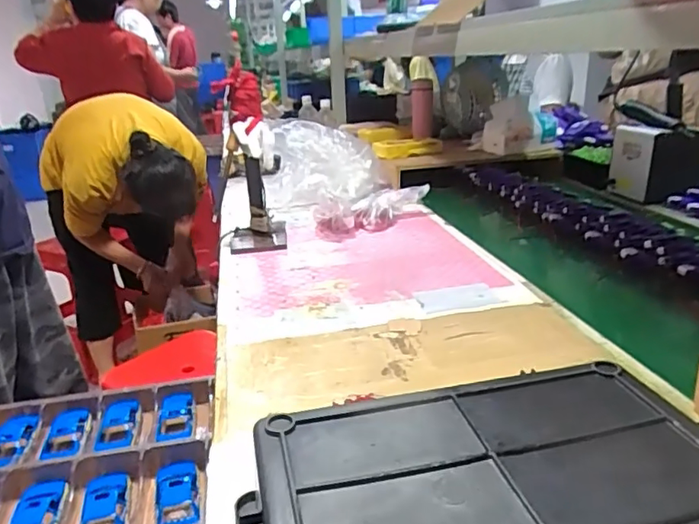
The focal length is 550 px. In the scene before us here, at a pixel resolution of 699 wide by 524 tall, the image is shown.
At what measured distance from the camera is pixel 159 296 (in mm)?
1664

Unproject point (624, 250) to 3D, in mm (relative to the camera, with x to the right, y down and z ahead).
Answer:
(441, -18, 891)

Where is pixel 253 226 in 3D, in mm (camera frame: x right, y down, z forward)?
(-186, -68, 1060)

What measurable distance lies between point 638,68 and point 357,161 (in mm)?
1390

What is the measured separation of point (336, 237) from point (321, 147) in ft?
0.89

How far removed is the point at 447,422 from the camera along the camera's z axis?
0.36 m

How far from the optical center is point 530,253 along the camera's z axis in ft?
3.40

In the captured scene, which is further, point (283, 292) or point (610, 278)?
point (610, 278)

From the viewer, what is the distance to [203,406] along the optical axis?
34.05 inches

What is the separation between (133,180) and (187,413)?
0.79 m

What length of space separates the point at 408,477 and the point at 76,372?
3.375 ft

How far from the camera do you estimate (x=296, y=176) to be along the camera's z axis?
128.2 centimetres

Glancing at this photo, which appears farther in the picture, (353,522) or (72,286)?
(72,286)

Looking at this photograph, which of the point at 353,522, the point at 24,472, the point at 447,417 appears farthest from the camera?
the point at 24,472

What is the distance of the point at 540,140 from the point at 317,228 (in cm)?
72.4

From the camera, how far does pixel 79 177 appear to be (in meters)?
1.50

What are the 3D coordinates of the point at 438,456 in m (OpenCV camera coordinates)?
(0.053, 0.116, 0.331)

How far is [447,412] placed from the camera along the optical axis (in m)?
0.37

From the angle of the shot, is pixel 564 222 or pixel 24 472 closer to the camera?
pixel 24 472

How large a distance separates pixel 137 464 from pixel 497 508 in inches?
21.67

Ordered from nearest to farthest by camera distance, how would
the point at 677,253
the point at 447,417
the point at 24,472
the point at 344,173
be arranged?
the point at 447,417 < the point at 24,472 < the point at 677,253 < the point at 344,173

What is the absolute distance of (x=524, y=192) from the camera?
1158mm

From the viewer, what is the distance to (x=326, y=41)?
2429 millimetres
